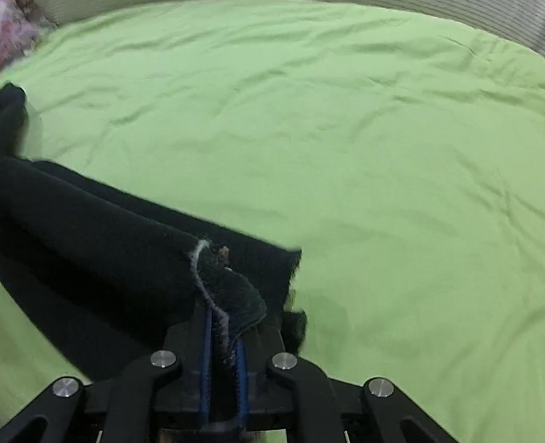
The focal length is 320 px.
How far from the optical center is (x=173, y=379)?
69 millimetres

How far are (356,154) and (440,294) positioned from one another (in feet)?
0.444

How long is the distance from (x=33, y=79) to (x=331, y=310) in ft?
2.288

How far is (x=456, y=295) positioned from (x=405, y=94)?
0.229m

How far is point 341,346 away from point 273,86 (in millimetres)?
274

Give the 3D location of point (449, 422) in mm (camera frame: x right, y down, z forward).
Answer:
(114, 120, 142)

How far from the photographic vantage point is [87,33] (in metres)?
0.529

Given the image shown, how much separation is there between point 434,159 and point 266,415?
10.43 inches

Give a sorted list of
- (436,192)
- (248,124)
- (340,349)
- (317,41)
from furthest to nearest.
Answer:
(317,41)
(248,124)
(436,192)
(340,349)

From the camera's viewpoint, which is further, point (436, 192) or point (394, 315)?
point (436, 192)

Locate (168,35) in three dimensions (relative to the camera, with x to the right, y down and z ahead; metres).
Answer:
(-0.168, -0.326, 0.458)

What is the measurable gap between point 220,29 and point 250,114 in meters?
0.260

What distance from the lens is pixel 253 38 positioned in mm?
413

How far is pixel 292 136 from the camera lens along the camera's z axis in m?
0.280

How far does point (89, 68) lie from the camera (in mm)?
440

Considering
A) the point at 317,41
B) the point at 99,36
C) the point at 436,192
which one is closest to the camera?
the point at 436,192

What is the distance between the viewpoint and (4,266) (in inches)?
8.17

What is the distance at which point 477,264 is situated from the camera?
20.0 centimetres

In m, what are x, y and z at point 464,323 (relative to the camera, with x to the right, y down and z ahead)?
(0.132, 0.066, 0.177)

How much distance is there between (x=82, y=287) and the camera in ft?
0.620

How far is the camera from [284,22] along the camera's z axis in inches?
16.93

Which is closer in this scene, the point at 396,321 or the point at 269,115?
the point at 396,321

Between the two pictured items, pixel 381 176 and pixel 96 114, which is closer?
pixel 381 176
